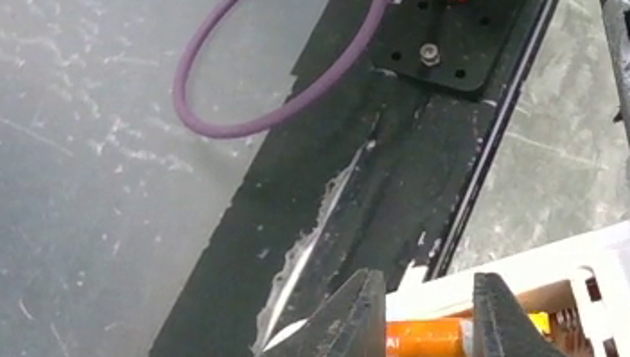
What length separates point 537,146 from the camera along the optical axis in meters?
0.418

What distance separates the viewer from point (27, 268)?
0.457 metres

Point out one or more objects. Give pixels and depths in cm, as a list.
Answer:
- orange battery [426,343]: 14.8 cm

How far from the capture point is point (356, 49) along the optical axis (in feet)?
1.227

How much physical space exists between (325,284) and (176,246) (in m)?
0.087

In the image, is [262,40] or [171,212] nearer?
[171,212]

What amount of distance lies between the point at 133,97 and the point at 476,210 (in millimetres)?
222

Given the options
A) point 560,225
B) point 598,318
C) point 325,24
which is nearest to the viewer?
point 598,318

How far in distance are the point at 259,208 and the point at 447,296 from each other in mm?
283

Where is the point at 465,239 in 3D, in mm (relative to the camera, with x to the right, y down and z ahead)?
(80, 32, 403)

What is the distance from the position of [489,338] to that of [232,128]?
321mm

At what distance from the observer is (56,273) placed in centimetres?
45.0

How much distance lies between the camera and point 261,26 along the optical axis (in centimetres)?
50.0

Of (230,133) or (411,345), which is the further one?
(230,133)

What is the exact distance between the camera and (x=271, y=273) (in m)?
0.416

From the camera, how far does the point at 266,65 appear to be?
0.484 meters

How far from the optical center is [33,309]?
44.3 cm

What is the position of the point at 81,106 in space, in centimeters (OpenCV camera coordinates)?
(-13.7, -4.3, 50.4)
